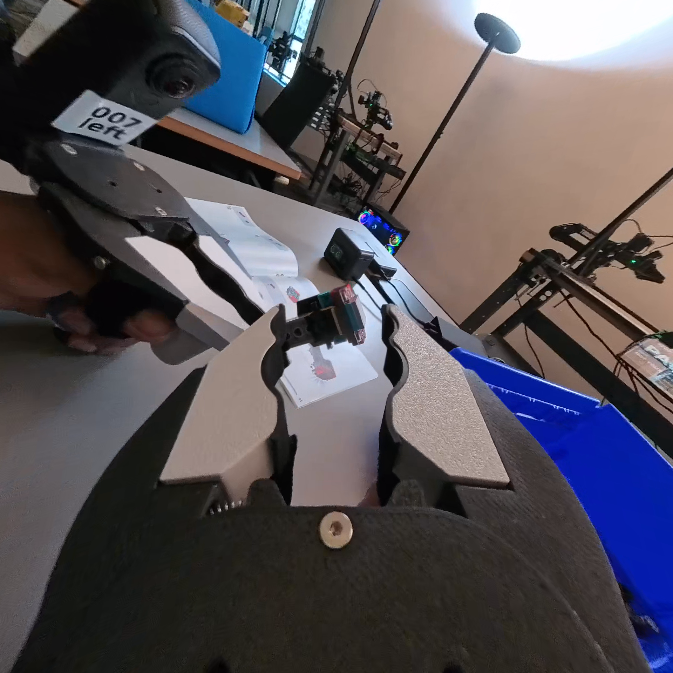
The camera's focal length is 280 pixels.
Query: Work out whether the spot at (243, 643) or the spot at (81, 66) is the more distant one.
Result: The spot at (81, 66).
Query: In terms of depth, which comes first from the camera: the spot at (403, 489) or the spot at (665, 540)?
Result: The spot at (403, 489).
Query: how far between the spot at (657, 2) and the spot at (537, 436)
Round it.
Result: 3.00 m.
